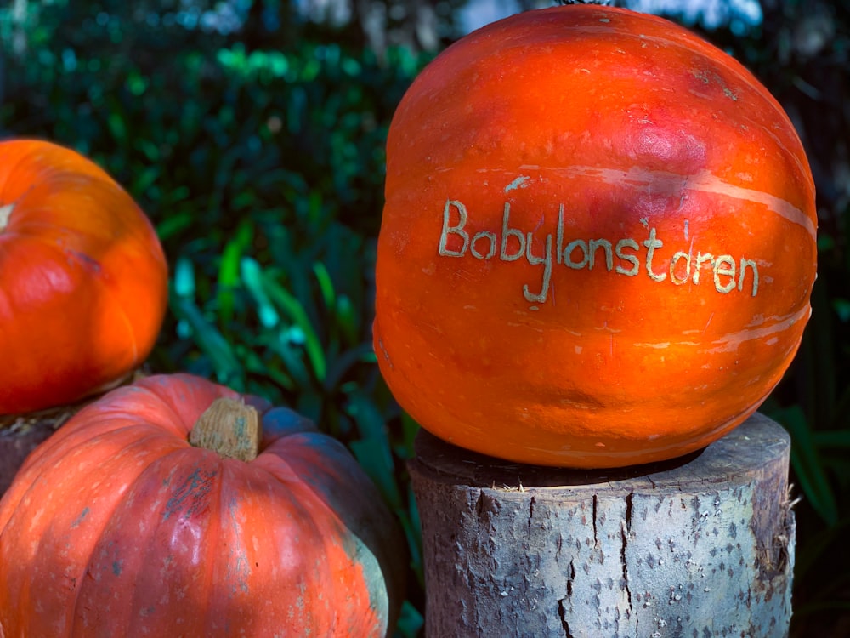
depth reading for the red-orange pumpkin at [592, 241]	83 cm
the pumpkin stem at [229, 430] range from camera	100 cm
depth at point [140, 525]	91 cm
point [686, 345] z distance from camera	85 cm
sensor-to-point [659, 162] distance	83 cm
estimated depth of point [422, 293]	88 cm
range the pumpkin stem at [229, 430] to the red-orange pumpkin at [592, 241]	36 cm
